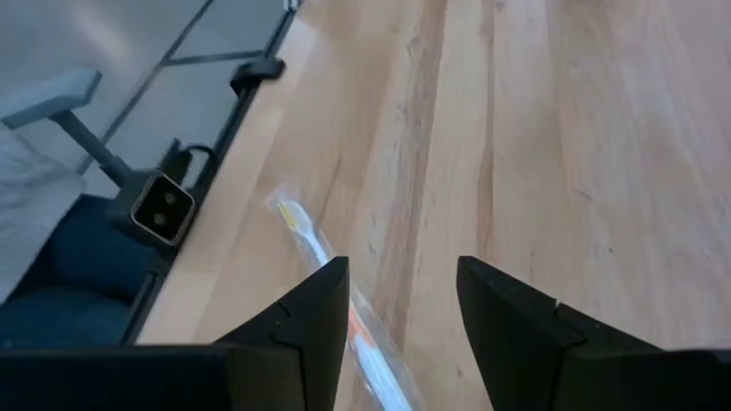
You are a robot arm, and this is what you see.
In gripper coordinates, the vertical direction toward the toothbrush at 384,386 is down.
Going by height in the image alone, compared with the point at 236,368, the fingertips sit higher.
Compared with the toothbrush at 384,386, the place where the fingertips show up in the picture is higher.
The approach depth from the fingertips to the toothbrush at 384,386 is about 5 cm.
